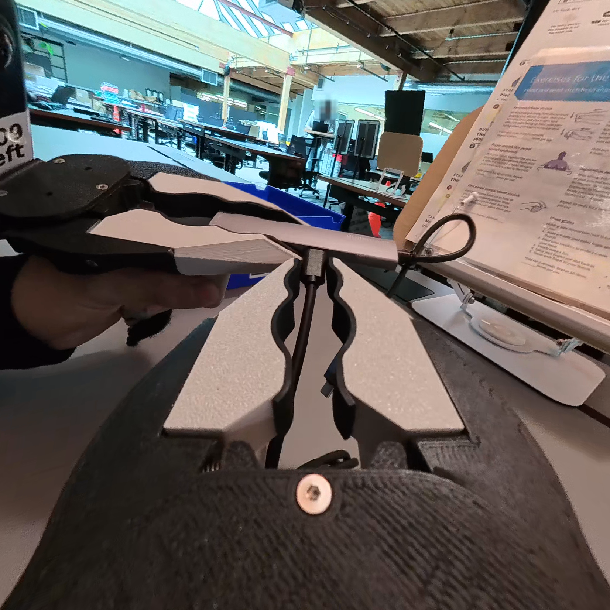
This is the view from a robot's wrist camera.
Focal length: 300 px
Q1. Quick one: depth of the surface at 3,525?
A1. It's about 6.1 inches away.

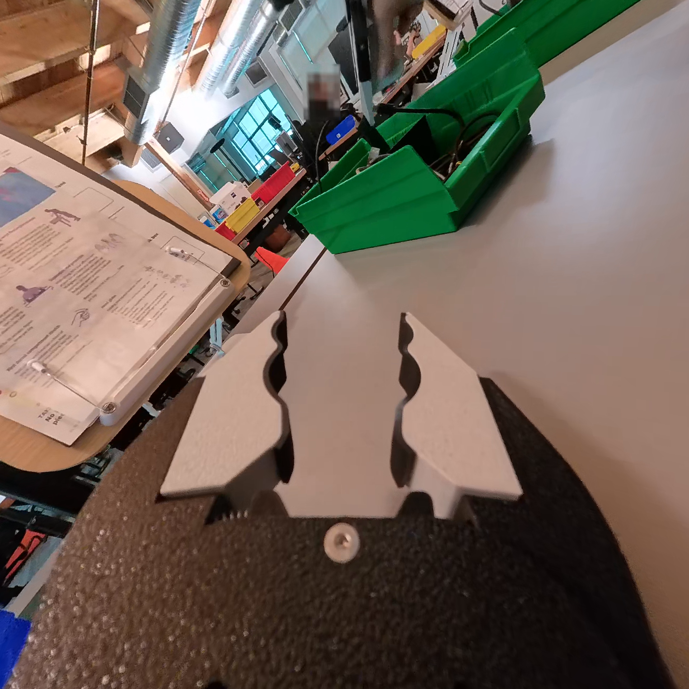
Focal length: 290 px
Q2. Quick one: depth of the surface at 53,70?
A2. It's about 150.3 inches away.

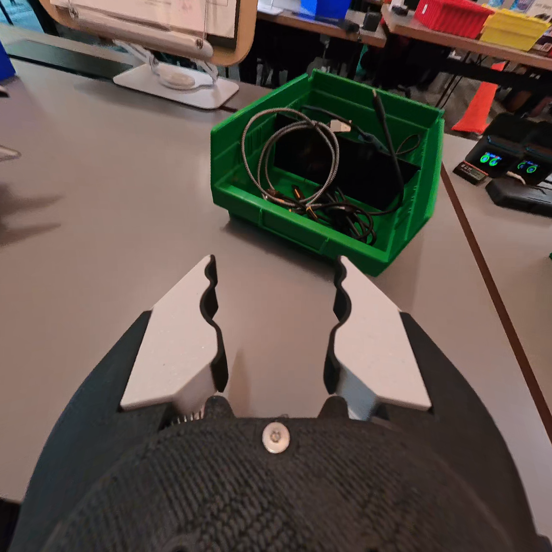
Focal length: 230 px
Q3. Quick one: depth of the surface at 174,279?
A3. It's about 9.4 inches away.

